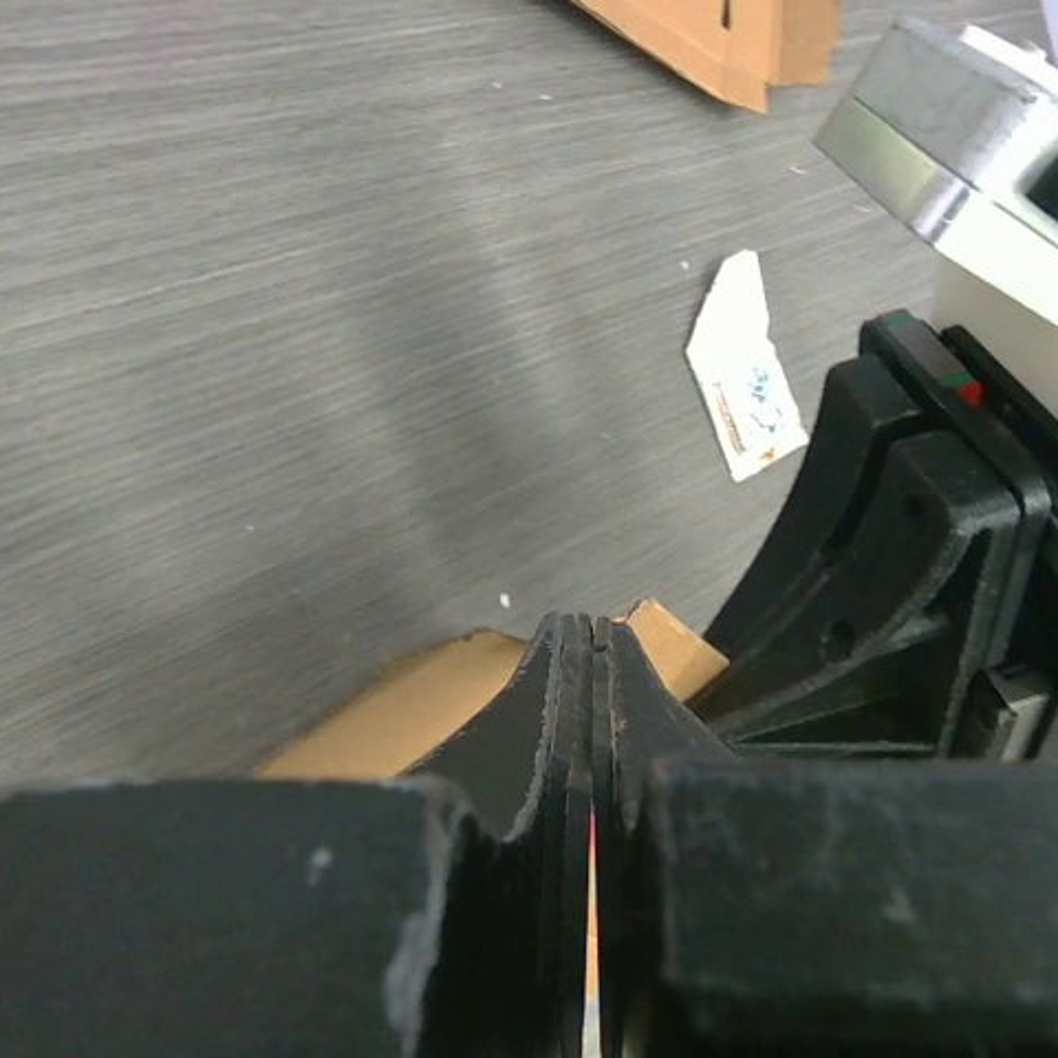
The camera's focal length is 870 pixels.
> Using clock directions with 12 straight ahead, is the cardboard box at (730, 45) nearer 3 o'clock or 9 o'clock for someone behind the camera facing the same way?
3 o'clock
> Was the camera aimed too far left to have the cardboard box at (730, 45) centred?
yes
